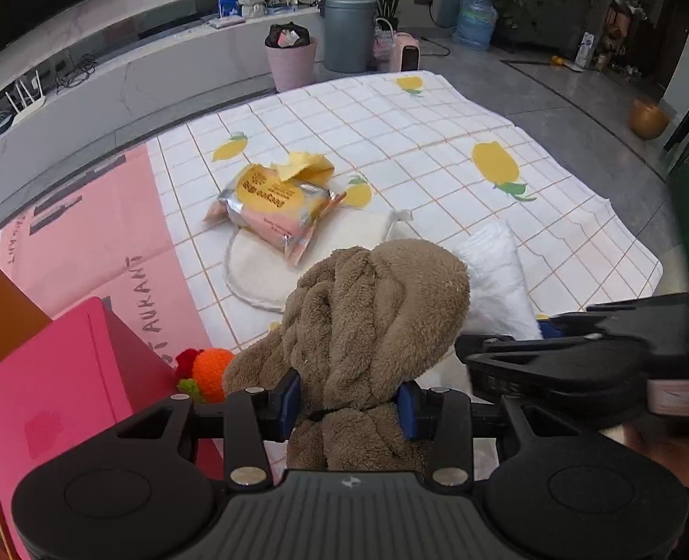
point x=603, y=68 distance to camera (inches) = 96.3
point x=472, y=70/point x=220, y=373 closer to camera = point x=220, y=373
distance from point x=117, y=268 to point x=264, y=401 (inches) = 11.4
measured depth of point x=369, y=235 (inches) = 12.6
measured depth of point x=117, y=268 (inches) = 11.7
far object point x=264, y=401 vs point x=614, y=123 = point x=614, y=123
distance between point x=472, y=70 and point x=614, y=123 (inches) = 39.4
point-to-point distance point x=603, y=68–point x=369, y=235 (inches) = 166.6
